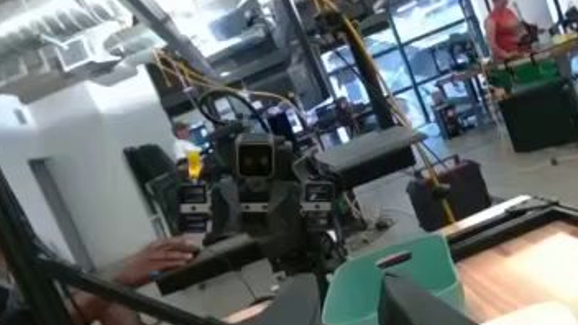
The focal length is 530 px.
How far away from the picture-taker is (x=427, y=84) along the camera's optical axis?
17.023ft

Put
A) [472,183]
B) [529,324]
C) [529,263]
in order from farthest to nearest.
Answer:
1. [472,183]
2. [529,263]
3. [529,324]

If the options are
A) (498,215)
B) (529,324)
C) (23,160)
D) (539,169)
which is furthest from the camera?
(23,160)

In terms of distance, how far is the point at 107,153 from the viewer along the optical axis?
5.303 m

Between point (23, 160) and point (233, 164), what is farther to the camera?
point (23, 160)

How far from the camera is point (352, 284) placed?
0.679 metres

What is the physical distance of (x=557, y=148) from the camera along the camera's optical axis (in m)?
4.319

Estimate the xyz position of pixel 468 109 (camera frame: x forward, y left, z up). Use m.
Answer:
(5.156, -1.737, 0.509)

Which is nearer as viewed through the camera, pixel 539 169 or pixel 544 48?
pixel 539 169

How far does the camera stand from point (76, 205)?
5.239 m

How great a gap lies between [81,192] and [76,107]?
0.836 metres

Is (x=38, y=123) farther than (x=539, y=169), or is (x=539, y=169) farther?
(x=38, y=123)

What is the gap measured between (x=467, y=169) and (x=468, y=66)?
249.0 cm

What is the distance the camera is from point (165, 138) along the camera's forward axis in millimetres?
5391

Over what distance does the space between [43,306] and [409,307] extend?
76.2cm

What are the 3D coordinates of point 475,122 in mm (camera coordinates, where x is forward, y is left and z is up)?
(5149, -1802, 383)

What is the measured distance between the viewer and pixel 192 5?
497.5cm

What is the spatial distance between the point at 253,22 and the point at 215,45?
1.352 ft

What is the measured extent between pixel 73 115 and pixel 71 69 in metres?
0.525

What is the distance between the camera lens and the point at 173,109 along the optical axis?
5.344m

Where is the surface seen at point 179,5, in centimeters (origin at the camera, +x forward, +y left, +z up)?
(486.2, 96.4, 138.1)

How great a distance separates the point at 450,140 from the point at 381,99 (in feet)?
12.508

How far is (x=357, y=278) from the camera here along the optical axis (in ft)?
2.248
